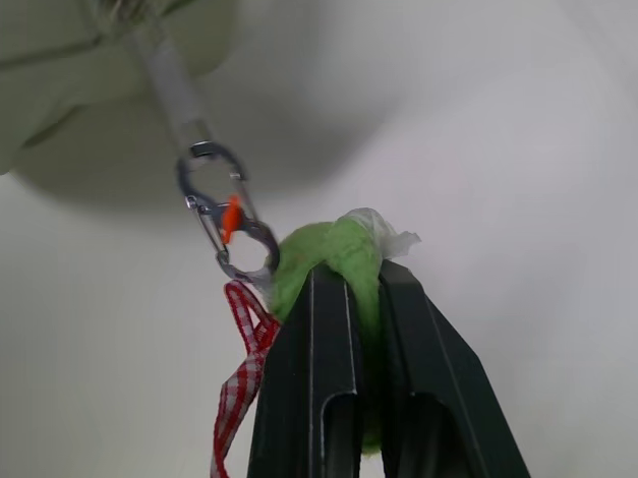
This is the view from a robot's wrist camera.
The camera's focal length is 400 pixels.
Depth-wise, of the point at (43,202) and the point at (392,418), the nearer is the point at (392,418).
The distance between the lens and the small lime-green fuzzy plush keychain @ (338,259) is 3.2 inches.
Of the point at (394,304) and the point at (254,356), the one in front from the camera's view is the point at (394,304).
